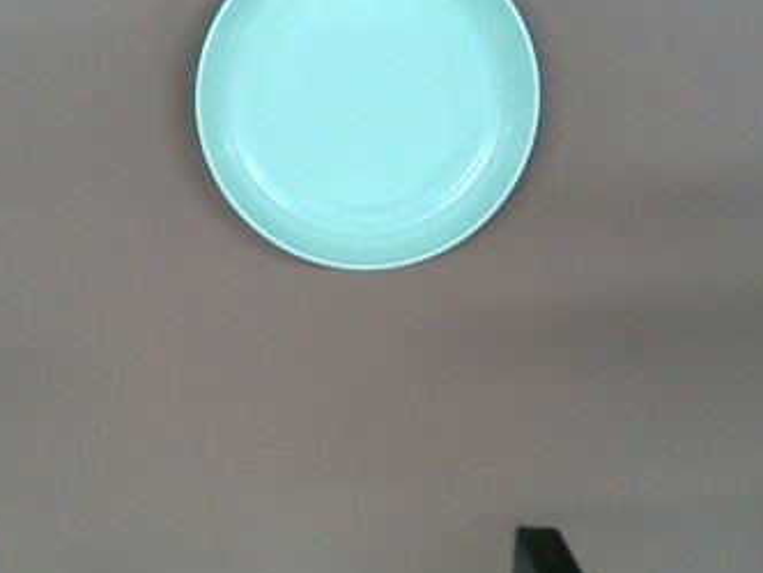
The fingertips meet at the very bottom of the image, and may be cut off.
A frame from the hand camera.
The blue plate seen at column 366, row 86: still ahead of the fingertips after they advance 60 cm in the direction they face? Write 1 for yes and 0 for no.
0
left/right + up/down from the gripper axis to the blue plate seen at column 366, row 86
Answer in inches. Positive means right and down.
[1.7, -3.8]
